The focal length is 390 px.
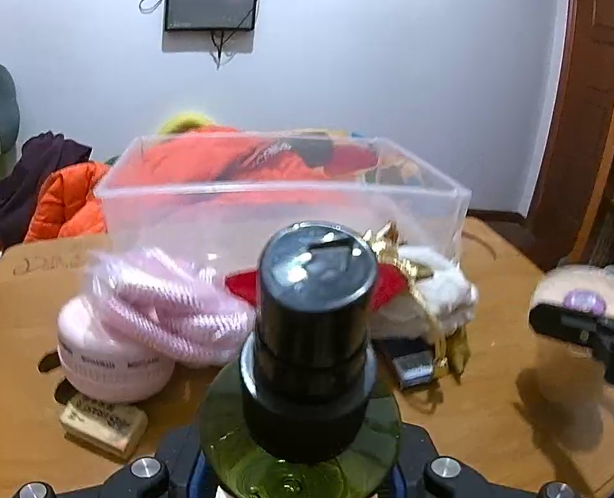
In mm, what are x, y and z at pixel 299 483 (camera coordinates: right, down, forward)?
(-1, 46, 66)

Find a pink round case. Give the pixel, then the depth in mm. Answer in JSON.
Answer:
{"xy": [107, 367], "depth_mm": 144}

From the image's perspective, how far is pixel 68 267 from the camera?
0.27m

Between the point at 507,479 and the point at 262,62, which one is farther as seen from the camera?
the point at 262,62

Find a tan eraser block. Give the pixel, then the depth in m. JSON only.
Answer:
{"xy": [104, 425], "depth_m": 0.146}

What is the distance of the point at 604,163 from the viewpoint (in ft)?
3.81

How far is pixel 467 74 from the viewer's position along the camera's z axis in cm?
192.8

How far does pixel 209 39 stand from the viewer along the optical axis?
1.57m

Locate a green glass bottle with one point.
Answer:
[298,472]

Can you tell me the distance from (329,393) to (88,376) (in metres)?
0.14

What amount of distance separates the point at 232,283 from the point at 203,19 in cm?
168.0

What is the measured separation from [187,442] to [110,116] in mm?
1886

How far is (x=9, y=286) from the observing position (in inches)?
9.41

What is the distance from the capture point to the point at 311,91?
1812 millimetres

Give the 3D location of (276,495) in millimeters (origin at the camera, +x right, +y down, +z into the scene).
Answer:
(-6, 48, 65)

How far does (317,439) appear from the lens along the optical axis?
0.06 metres

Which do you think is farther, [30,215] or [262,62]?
[262,62]

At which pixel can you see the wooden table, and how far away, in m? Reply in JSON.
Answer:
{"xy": [11, 444], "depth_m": 0.133}

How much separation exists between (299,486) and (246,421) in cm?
1.7

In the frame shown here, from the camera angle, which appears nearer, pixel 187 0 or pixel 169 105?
pixel 187 0

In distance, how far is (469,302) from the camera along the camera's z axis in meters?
0.21
